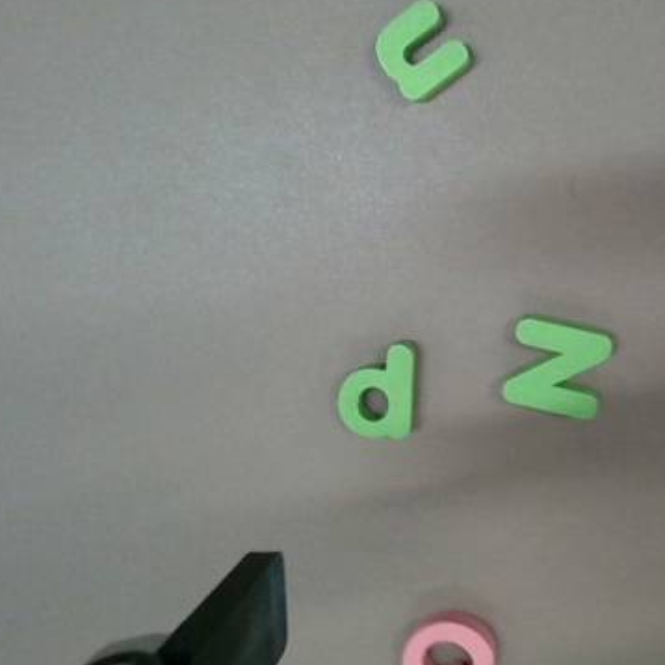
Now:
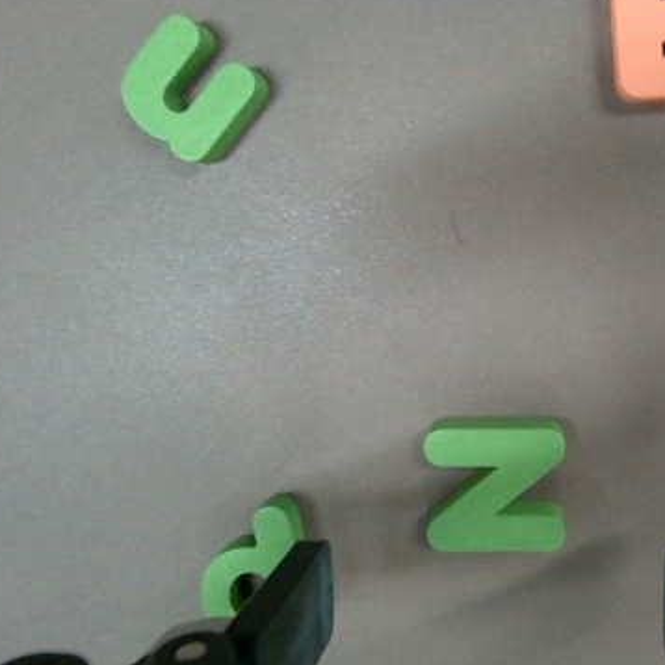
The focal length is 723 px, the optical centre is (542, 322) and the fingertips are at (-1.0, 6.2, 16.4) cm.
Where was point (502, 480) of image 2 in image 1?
[563, 362]
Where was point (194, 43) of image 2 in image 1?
[433, 21]
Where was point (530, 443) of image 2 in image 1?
[588, 341]
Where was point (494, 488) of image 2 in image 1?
[556, 367]
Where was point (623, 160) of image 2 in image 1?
out of view
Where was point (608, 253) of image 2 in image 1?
out of view
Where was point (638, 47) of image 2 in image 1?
out of view
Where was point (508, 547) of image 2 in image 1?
[555, 409]
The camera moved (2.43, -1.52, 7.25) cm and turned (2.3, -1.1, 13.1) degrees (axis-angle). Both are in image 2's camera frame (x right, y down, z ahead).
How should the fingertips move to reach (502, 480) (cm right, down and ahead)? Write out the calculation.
Same point in image 1: (563, 362)
Lens distortion: small
Without the rotation = (563, 362) rotated by (-2.3, 1.1, -13.1) degrees = (589, 384)
Parallax in y = 384 − 480 = -96 px
Pixels from centre = 384 − 322 = 62 px
Depth = (focal length × move down − pixels from centre × move ahead) ÷ parallax = (723 × (-1.52) − 62 × 7.25) ÷ (-96) = (-1098.96 − 449.5) ÷ (-96) = -1548.46 ÷ (-96) = 16.1 cm
Right of the camera = (x − centre x) × depth ÷ focal length = (502 − 542) × 16.1 ÷ 723 = -0.9 cm
Down from the camera = (y − centre y) × depth ÷ focal length = (480 − 322) × 16.1 ÷ 723 = 3.5 cm
From the fingertips = (right, down, depth) − fingertips = (-0.9, 3.5, 16.1) − (-1.0, 6.2, 16.4) = (0.1, -2.7, -0.3) cm
Between the fingers? no
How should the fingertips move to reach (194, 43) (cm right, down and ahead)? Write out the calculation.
Same point in image 1: (433, 21)
Lens distortion: small
Without the rotation = (433, 21) rotated by (-2.3, 1.1, -13.1) degrees = (388, 85)
Parallax in x = 388 − 194 = 194 px
Pixels from centre = 388 − 542 = -154 px
Depth = (focal length × move right − pixels from centre × move ahead) ÷ parallax = (723 × 2.43 − (-154) × 7.25) ÷ 194 = (1756.89 − (-1116.5)) ÷ 194 = 2873.39 ÷ 194 = 14.8 cm
Right of the camera = (x − centre x) × depth ÷ focal length = (194 − 542) × 14.8 ÷ 723 = -7.1 cm
Down from the camera = (y − centre y) × depth ÷ focal length = (43 − 322) × 14.8 ÷ 723 = -5.7 cm
From the fingertips = (right, down, depth) − fingertips = (-7.1, -5.7, 14.8) − (-1.0, 6.2, 16.4) = (-6.1, -11.9, -1.6) cm
Between the fingers? no
